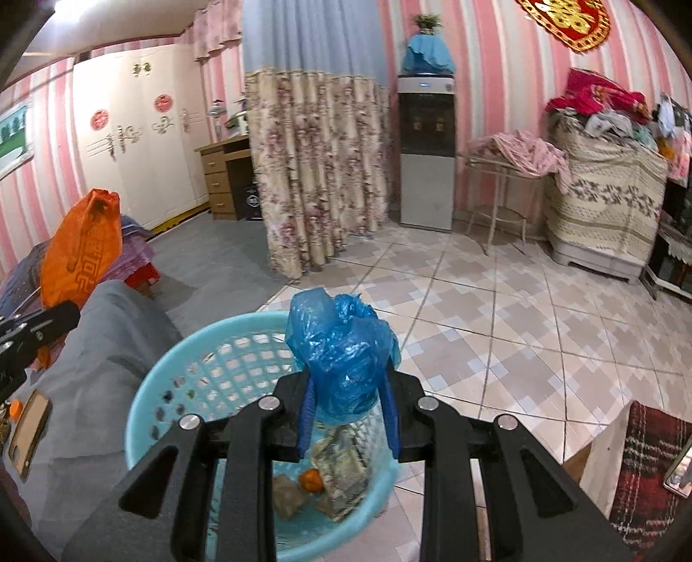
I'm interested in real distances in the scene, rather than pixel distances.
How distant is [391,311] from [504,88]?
1.654 meters

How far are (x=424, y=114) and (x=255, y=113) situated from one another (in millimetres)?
1021

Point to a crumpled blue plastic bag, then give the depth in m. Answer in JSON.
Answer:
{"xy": [342, 346], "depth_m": 0.095}

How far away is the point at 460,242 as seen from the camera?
4.964ft

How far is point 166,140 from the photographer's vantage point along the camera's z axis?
6.595 feet

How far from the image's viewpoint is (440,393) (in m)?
0.702

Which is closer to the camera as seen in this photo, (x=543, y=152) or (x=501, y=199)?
(x=543, y=152)

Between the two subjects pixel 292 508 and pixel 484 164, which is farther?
pixel 484 164

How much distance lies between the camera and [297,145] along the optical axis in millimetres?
968

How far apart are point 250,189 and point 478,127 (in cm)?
182.9

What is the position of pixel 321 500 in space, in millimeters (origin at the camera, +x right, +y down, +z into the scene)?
(-35, 293, 271)

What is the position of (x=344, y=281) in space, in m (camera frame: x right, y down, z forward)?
(-0.012, -0.013, 1.243)

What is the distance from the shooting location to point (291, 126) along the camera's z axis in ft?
2.954

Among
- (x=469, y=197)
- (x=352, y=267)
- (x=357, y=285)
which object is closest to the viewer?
(x=357, y=285)

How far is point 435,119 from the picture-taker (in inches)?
51.33

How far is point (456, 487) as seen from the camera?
0.042 metres

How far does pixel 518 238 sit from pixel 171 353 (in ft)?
6.191

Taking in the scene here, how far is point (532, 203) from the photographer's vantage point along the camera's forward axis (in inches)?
57.27
